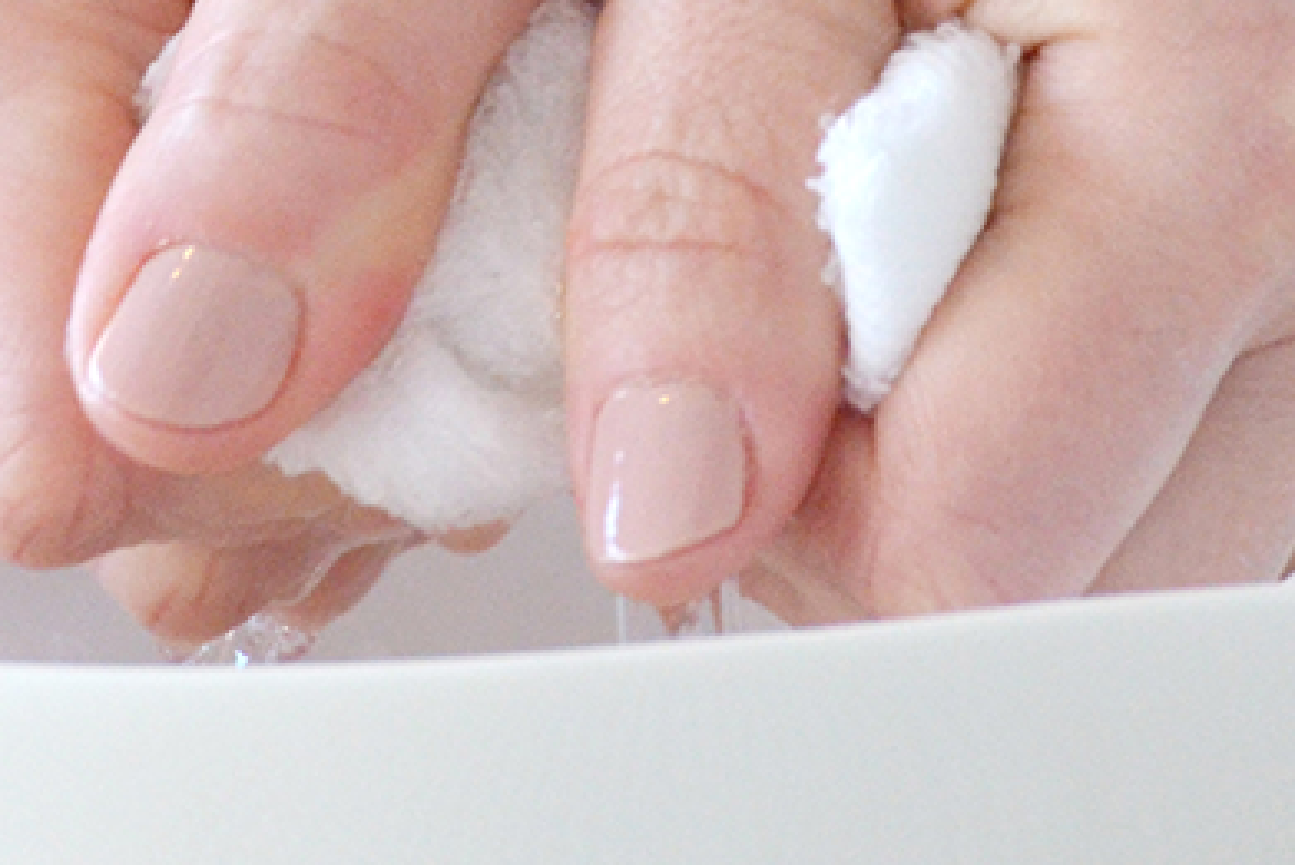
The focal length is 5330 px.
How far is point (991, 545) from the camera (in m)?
0.354
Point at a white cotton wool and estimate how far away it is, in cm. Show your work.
Location: (515, 260)
Edges: (269, 455), (1008, 97)
Span in the image = sqrt((1008 - 269)**2 + (455 - 97)**2) = 821 px
Real span ~ 5.8 cm
Distance = focal length * real span / span in the image = 5330 * 5.8 / 821 = 37.7 cm
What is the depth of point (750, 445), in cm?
35.4
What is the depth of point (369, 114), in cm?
36.9
